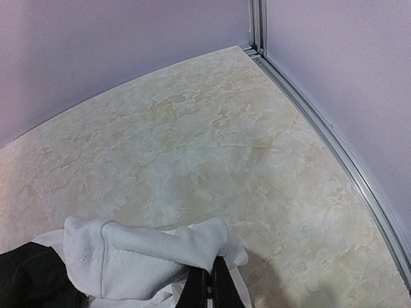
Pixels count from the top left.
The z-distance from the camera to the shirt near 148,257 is 0.093 meters.
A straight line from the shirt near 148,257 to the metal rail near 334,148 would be 0.329 meters long.
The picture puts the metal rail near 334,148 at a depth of 0.316 meters.
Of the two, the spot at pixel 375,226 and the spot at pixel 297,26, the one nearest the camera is the spot at pixel 375,226.
